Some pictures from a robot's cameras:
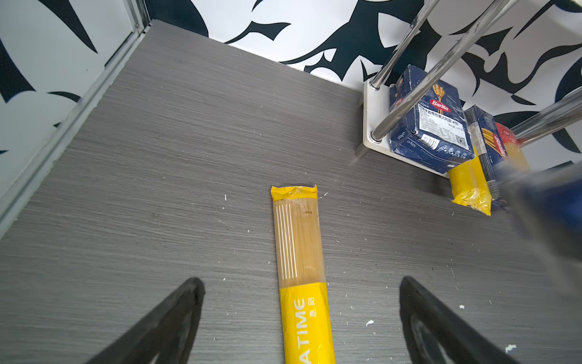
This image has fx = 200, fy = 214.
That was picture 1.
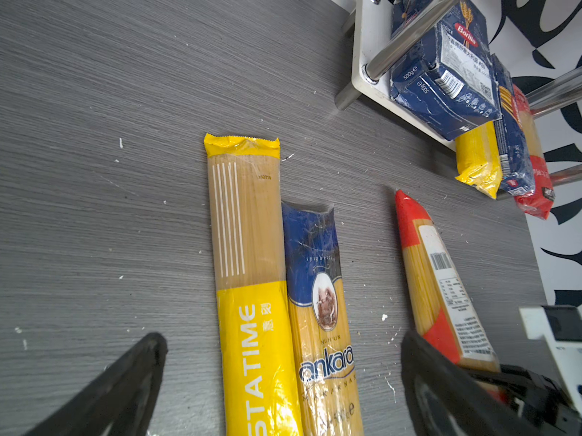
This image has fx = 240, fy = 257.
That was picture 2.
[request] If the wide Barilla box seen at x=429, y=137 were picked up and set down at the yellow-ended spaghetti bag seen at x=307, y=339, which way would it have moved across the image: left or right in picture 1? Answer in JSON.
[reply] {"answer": "left"}
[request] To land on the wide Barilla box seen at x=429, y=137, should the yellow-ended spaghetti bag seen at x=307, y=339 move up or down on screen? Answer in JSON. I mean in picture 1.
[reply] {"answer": "up"}
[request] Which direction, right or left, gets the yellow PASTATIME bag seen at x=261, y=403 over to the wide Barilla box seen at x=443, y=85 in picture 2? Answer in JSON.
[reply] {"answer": "right"}
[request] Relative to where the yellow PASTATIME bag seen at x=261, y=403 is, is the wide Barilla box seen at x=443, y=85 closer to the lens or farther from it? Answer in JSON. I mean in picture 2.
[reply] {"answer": "farther"}
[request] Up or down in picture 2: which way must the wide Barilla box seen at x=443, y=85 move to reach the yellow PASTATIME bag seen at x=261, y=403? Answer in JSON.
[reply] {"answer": "down"}
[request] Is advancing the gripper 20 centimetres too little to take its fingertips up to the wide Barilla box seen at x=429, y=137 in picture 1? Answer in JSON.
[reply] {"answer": true}
